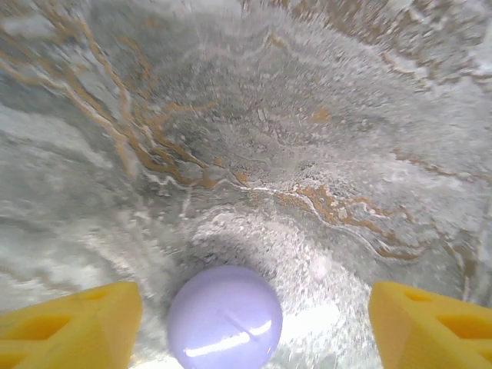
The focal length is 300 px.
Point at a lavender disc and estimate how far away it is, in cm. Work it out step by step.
Pixel: (224, 320)
Edges: (167, 317), (282, 317)
Size in the image = 282 − 167 = 115 px
Physical size ≈ 5.0 cm
Depth = focal length × physical size / size in the image = 300 × 5.0 / 115 = 13.0 cm
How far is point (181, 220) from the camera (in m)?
0.132
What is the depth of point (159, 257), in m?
0.131
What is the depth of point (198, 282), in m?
0.130
